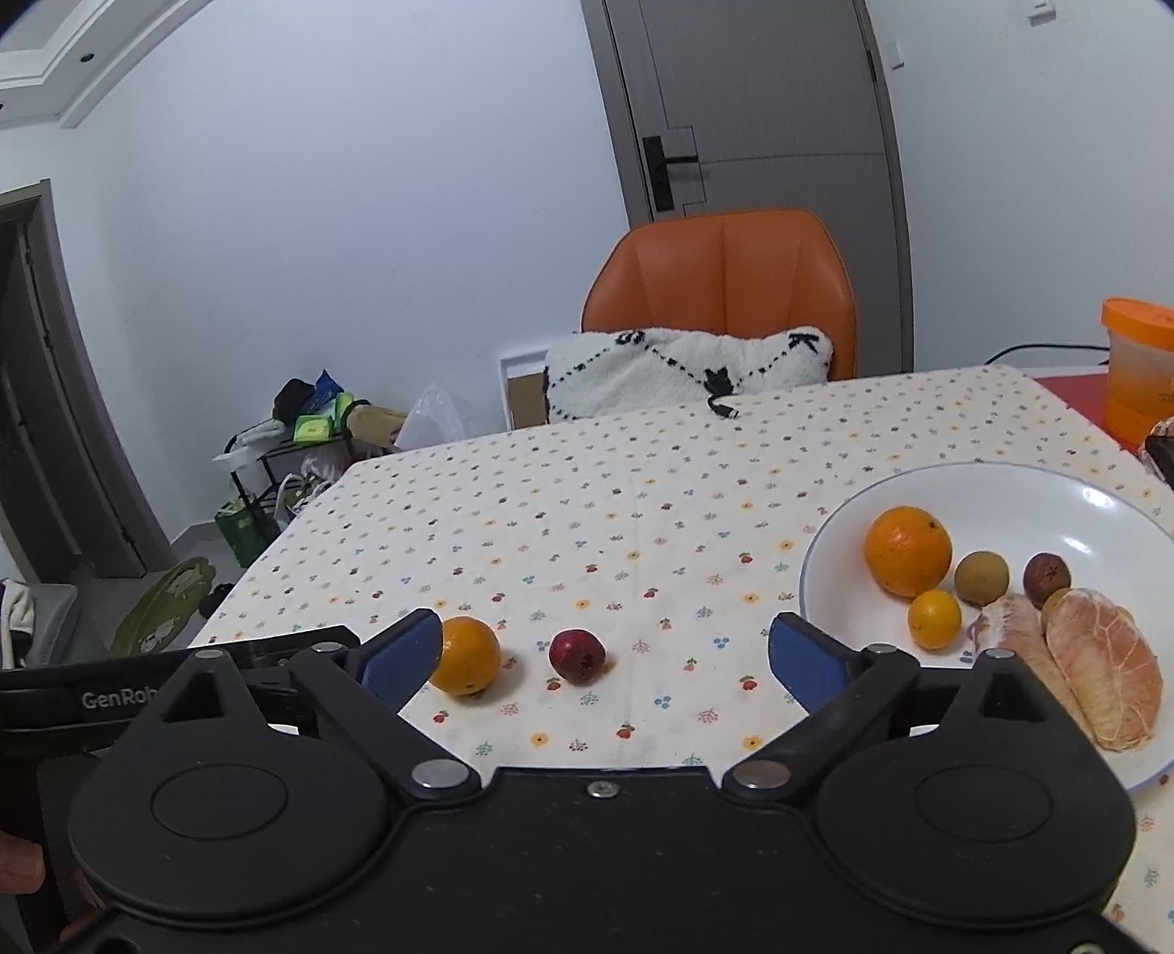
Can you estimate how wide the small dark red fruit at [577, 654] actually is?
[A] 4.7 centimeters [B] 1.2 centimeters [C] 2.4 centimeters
[C]
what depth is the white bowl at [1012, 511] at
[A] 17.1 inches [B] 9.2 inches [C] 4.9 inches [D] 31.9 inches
[B]
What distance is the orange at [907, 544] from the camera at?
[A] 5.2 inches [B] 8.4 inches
[B]
